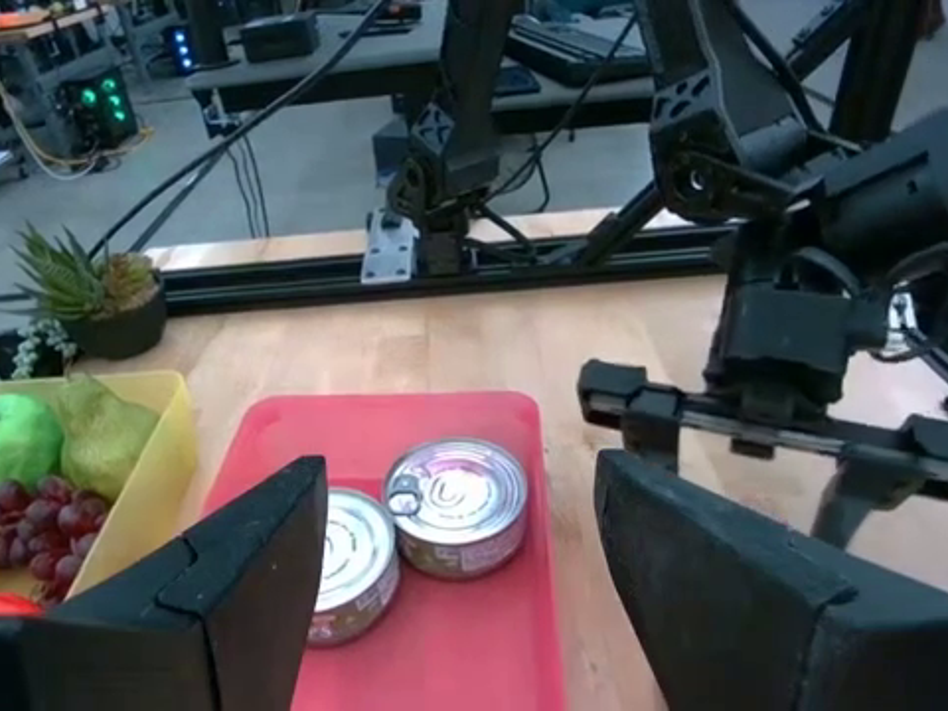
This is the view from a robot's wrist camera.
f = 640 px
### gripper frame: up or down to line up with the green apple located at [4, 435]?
The gripper should go down.

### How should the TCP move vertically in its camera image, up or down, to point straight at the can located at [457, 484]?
Go down.

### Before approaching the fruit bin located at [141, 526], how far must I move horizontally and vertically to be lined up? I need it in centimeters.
Jog 16.5 centimeters left and 16.7 centimeters down.

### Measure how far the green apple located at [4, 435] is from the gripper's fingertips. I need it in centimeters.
Distance is 41.4 centimeters.

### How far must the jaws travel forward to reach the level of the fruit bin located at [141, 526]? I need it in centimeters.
22.8 centimeters more.

